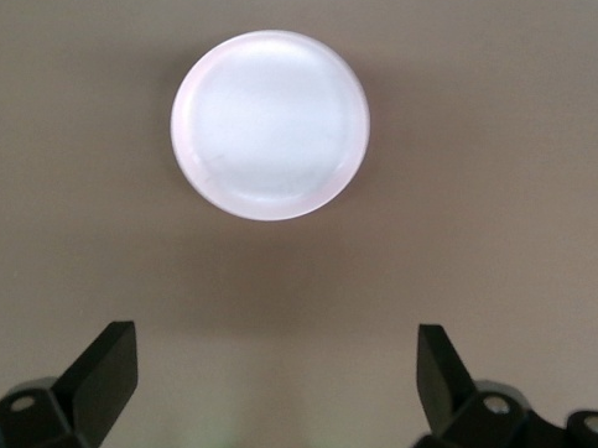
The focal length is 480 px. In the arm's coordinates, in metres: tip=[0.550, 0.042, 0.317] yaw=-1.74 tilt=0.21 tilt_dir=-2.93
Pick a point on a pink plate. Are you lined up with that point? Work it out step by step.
Pink plate: pixel (270, 125)
Where the gripper would land: (272, 122)
Offset right in the picture ≈ -0.002 m
Offset up in the picture ≈ -0.003 m
Picture right, in the arm's axes = (cos(yaw), sin(yaw)) = (cos(-1.74), sin(-1.74)) = (-0.168, -0.986)
Picture up, in the arm's axes = (-sin(yaw), cos(yaw)) = (0.986, -0.168)
Move = offset right * picture right + offset up * picture up = -0.002 * (-0.168, -0.986) + (-0.003) * (0.986, -0.168) = (-0.003, 0.002) m
New position = tip + move = (0.550, 0.042) + (-0.003, 0.002) = (0.547, 0.044) m
Length of the move = sqrt((-0.003)^2 + 0.002^2) = 0.004 m
Lined up (within 0.02 m)? 0.004 < 0.02, so yes
